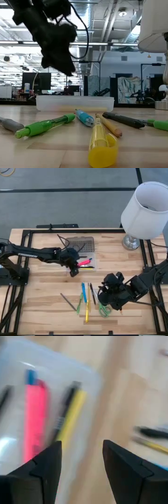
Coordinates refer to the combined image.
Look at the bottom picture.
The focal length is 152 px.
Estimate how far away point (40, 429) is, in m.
0.195
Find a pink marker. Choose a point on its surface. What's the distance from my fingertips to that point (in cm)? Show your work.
Where the fingertips would meet: at (83, 447), depth ≈ 11.0 cm
Pink marker: at (36, 415), depth ≈ 19.7 cm
Ahead = object depth - fingertip depth = 19.7 - 11.0 = 8.7 cm
Right of the fingertips ≈ -5.3 cm
Down from the fingertips ≈ -2.7 cm
Total distance = √(ahead² + right² + down²) = √(8.7² + (-5.3)² + (-2.7)²) = 10.5 cm
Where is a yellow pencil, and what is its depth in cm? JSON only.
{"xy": [69, 415], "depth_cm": 20.6}
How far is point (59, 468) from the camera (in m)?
0.092
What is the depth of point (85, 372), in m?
0.213
